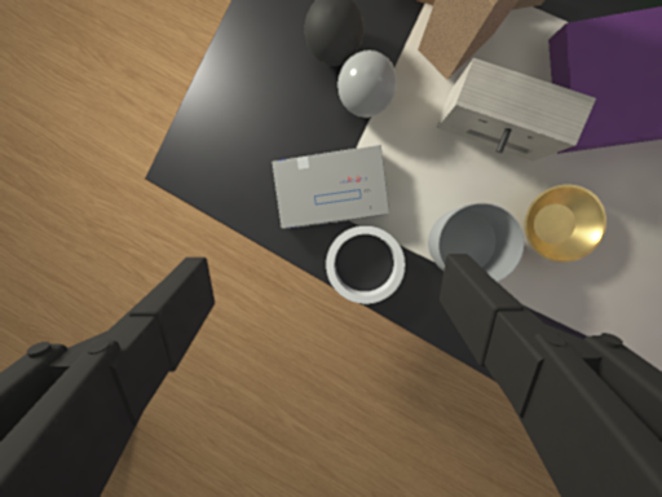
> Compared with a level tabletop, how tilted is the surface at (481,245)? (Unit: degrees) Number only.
0
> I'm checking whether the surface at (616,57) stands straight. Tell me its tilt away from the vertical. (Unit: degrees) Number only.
90
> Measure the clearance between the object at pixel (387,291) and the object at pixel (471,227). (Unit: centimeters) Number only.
3.3
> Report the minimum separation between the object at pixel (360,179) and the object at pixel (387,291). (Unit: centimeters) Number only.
1.0
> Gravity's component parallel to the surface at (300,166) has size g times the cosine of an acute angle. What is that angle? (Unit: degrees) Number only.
90
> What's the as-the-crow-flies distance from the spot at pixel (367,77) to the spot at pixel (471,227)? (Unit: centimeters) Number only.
21.1
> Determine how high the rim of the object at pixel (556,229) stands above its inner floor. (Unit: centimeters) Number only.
1.8
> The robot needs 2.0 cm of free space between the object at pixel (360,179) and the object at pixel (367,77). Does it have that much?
yes
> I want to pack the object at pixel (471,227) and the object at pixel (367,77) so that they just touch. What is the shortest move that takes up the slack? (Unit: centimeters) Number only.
13.8
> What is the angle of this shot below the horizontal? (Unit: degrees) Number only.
84
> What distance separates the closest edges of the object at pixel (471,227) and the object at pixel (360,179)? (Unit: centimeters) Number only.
5.5
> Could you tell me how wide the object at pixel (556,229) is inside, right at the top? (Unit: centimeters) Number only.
8.3
